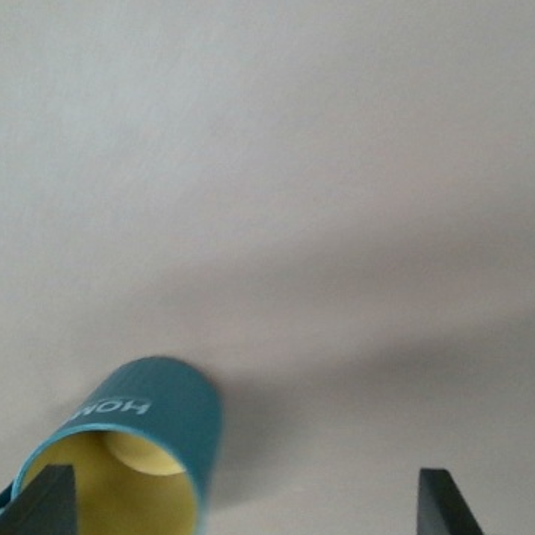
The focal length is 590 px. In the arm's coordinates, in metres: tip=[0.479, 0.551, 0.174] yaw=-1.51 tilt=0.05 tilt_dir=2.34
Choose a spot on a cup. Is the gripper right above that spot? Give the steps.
Cup: at (141, 432)
Going straight down, the gripper lands at: (283, 322)
Offset right in the image ≈ -0.058 m
Offset up in the image ≈ -0.025 m
Image right, in the arm's axes = (cos(yaw), sin(yaw)) = (cos(-1.51), sin(-1.51)) = (0.061, -0.998)
Image up, in the arm's axes = (-sin(yaw), cos(yaw)) = (0.998, 0.061)
Move = offset right × image right + offset up × image up = -0.058 × (0.061, -0.998) + (-0.025) × (0.998, 0.061) = (-0.028, 0.056) m
Goal = tip + move = (0.479, 0.551) + (-0.028, 0.056) = (0.451, 0.607) m
Length of the move = √((-0.028)² + 0.056²) = 0.063 m
Lined up (within 0.02 m)? 0.063 ≥ 0.02, so no
